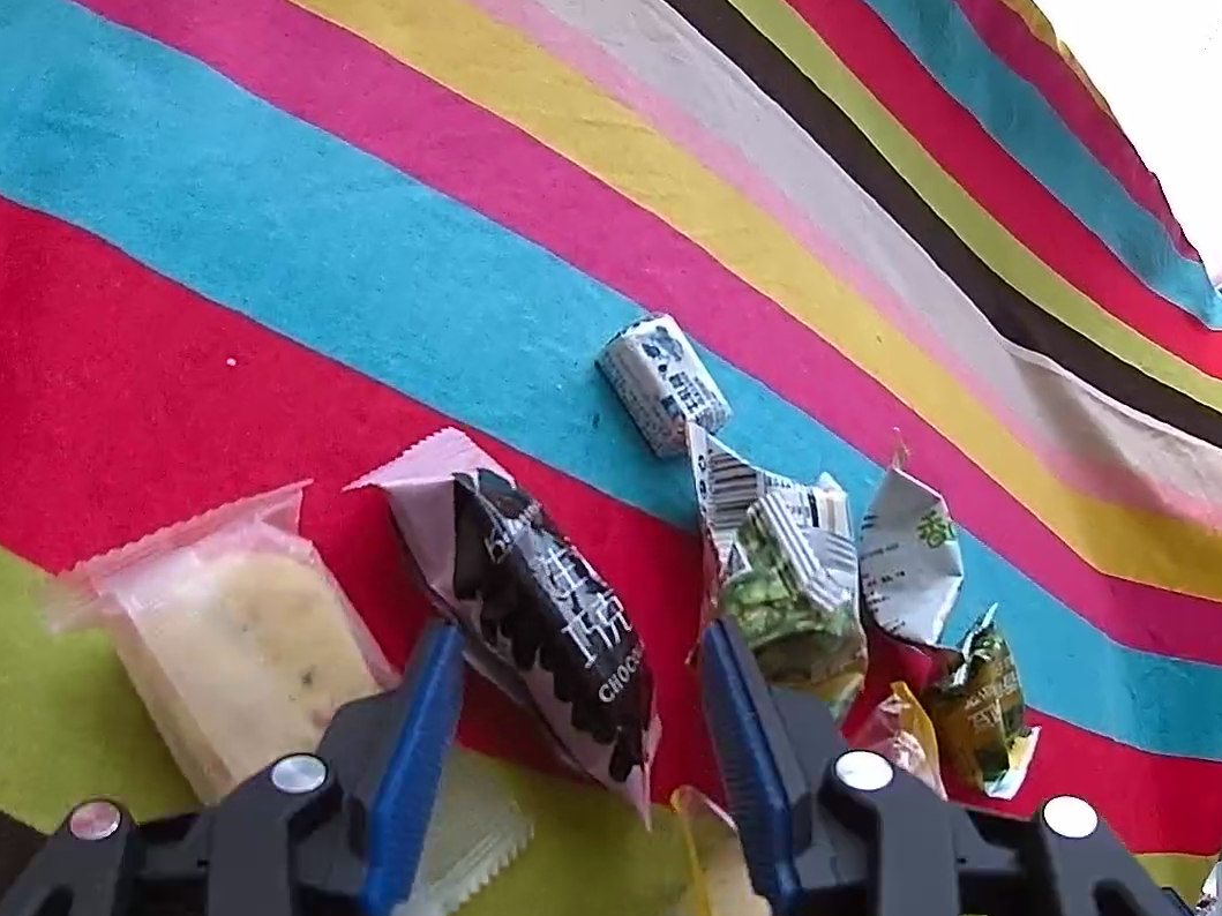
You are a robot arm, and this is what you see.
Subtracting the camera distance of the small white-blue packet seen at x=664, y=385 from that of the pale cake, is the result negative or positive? negative
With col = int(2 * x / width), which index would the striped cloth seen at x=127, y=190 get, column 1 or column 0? column 0
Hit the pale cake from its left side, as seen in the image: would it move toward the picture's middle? yes
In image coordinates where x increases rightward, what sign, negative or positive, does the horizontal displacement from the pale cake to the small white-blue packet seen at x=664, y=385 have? positive
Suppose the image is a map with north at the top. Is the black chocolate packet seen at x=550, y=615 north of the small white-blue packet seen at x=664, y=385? no
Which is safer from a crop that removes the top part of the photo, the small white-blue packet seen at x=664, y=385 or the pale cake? the pale cake
